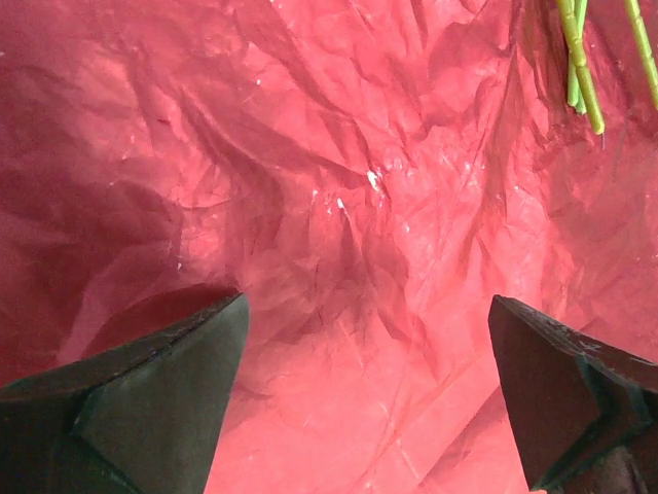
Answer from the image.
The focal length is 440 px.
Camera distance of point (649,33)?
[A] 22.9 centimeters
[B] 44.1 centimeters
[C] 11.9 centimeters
[A]
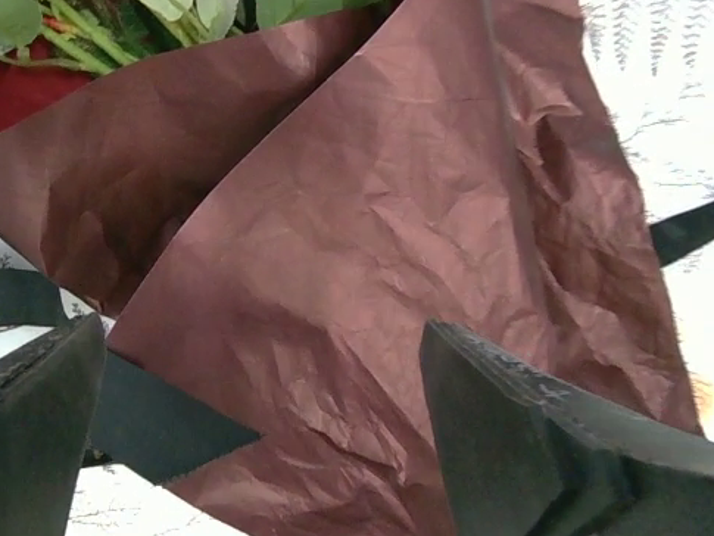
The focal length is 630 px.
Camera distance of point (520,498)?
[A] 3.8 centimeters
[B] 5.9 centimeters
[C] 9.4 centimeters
[C]
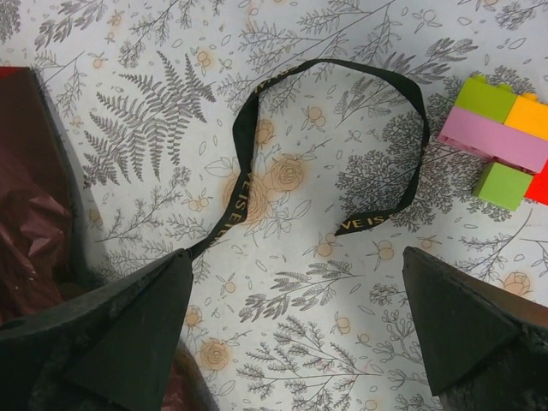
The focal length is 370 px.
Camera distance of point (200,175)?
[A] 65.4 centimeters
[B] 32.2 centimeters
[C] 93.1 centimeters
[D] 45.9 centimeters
[B]
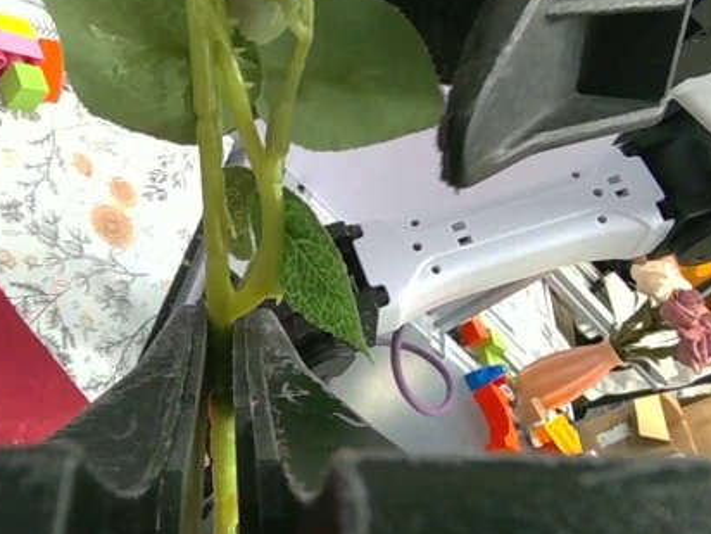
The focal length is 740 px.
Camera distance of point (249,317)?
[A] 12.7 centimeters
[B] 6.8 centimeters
[A]
